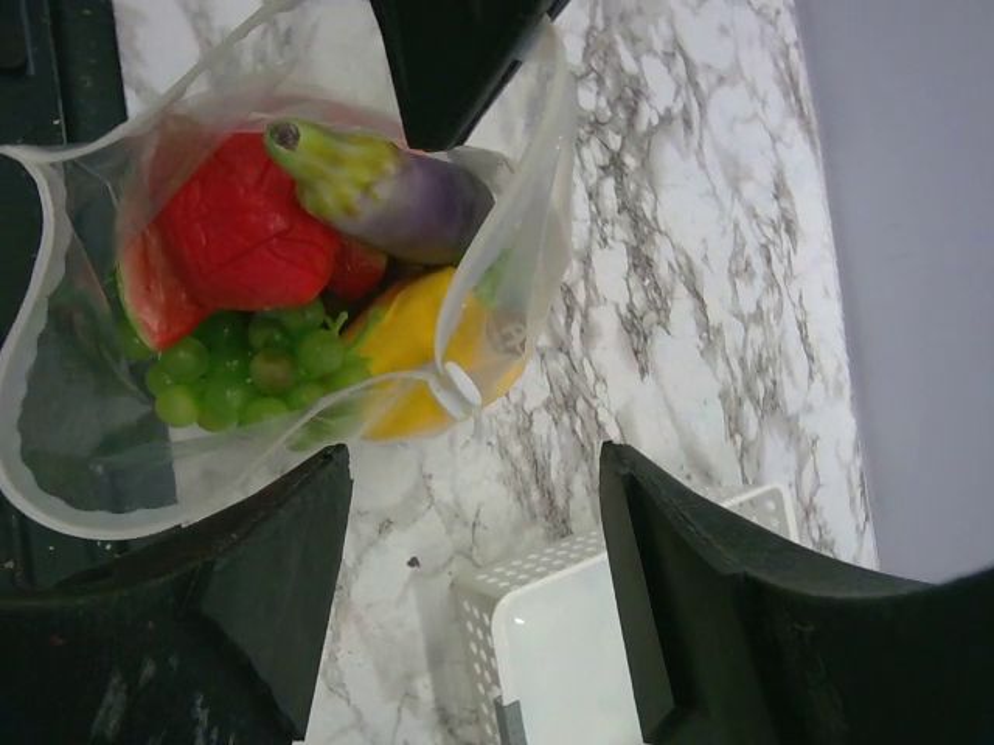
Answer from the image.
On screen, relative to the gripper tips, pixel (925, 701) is lower.
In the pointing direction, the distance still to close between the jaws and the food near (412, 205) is 3.4 inches.
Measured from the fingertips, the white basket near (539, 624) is 14.5 inches away.
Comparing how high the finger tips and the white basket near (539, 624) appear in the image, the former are higher.
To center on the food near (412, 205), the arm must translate left.
